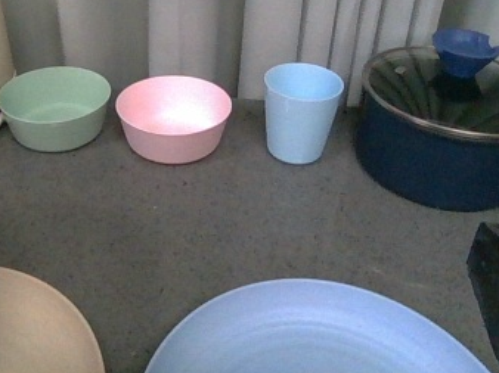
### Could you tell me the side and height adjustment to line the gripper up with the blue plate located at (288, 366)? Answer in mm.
right 67 mm; down 270 mm

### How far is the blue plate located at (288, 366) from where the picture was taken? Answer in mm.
roughly 384 mm

